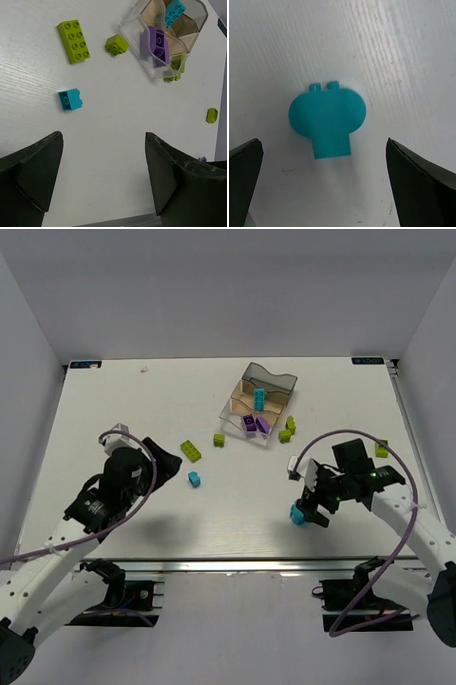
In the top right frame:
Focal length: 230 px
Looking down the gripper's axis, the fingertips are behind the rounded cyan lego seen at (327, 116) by 1.5 in.
